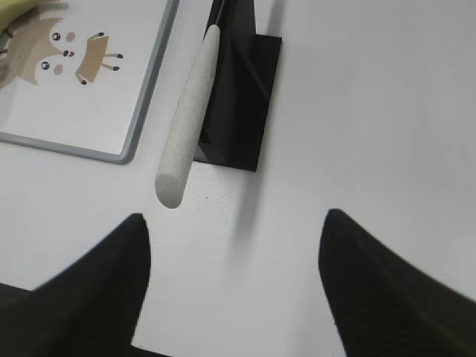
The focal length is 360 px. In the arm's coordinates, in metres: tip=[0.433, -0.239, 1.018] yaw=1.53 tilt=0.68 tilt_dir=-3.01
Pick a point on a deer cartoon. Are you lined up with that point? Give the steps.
Deer cartoon: at (30, 52)
Where the gripper would land if lowered straight down: (266, 250)
Offset right in the picture ≈ -0.267 m
Offset up in the picture ≈ 0.229 m
Picture right, in the arm's axes = (cos(yaw), sin(yaw)) = (cos(1.53), sin(1.53)) = (0.041, 0.999)
Picture up, in the arm's axes = (-sin(yaw), cos(yaw)) = (-0.999, 0.041)
Move = offset right × picture right + offset up × picture up = -0.267 × (0.041, 0.999) + 0.229 × (-0.999, 0.041) = (-0.240, -0.257) m
Goal = tip + move = (0.433, -0.239) + (-0.240, -0.257) = (0.193, -0.496) m
Length of the move = √((-0.240)² + (-0.257)²) = 0.352 m
Lined up (within 0.02 m)? 0.352 ≥ 0.02, so no
